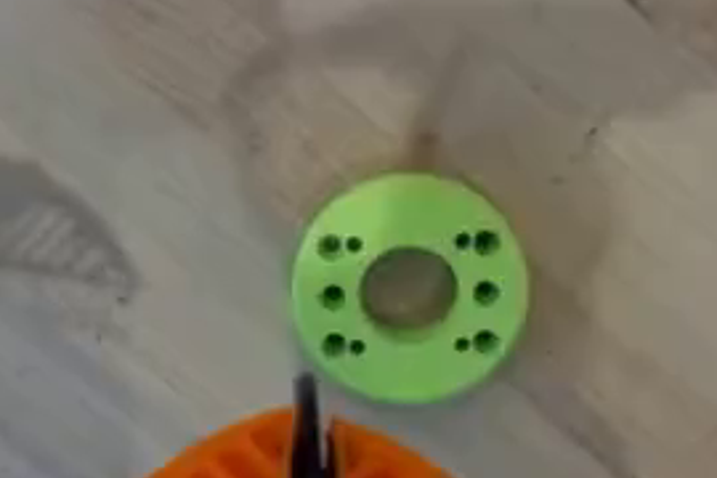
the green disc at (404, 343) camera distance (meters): 0.376
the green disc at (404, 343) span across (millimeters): 88
